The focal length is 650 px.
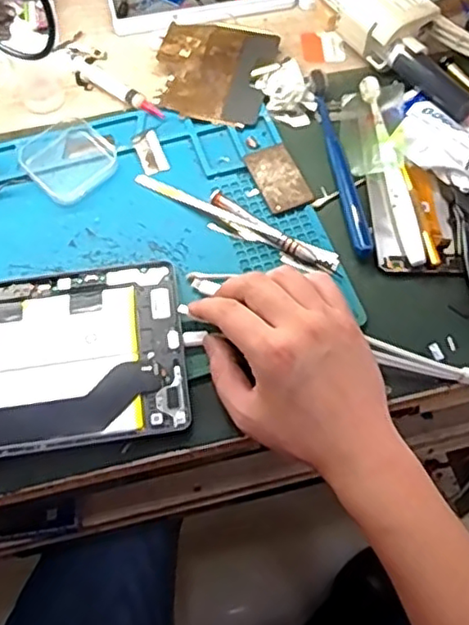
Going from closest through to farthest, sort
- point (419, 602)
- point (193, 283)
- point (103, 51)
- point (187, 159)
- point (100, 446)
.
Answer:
1. point (419, 602)
2. point (100, 446)
3. point (193, 283)
4. point (187, 159)
5. point (103, 51)

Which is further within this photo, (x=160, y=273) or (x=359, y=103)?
(x=359, y=103)

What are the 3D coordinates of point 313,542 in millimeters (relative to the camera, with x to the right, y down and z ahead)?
(127, 371, 1073)

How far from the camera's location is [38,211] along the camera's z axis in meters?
0.50

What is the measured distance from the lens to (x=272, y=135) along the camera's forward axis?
53.6 centimetres

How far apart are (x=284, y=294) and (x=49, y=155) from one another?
0.817 feet

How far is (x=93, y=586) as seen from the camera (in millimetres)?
576

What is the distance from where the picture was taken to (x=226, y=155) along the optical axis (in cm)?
52.6

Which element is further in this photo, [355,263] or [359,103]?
[359,103]

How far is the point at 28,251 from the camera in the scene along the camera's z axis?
1.586ft

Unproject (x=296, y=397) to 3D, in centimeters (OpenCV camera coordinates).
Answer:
(3.6, 4.9, 37.9)

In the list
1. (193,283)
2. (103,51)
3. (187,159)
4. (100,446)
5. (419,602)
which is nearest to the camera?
(419,602)

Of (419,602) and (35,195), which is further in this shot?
(35,195)

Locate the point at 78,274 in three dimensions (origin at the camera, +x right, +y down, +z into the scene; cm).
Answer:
(-11.2, -2.8, 46.9)

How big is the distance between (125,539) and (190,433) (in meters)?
0.23

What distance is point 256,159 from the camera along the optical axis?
20.37 inches

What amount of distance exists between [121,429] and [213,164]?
228mm

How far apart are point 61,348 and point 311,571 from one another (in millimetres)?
774

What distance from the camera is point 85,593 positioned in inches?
22.54

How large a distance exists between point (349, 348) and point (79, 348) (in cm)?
17.8

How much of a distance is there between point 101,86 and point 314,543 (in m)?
0.80

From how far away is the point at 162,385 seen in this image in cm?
42.8

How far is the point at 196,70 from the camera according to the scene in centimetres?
56.3
